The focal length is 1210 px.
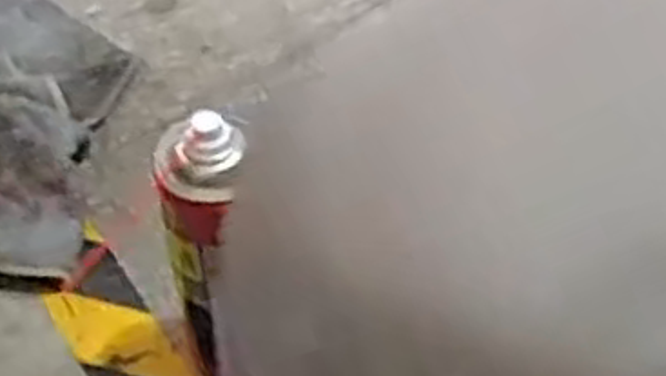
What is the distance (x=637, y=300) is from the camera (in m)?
0.223

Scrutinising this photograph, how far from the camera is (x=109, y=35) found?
101.3 centimetres

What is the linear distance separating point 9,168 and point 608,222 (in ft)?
2.346

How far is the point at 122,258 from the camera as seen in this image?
857 millimetres

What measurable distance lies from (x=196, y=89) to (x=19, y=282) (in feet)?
0.726

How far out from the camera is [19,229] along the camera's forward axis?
83.7 cm

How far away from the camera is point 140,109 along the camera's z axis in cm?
95.5

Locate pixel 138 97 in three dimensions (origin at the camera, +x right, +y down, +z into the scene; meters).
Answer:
(-0.154, -0.072, 0.956)

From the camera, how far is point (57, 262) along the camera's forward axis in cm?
82.7

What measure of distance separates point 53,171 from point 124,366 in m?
0.162

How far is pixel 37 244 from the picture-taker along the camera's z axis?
832 millimetres

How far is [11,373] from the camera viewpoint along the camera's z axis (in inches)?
31.72

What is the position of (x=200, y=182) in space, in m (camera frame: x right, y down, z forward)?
(-0.071, -0.003, 0.646)

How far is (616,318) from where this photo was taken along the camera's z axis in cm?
22.4

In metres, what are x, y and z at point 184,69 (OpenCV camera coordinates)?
(-0.121, -0.096, 0.980)
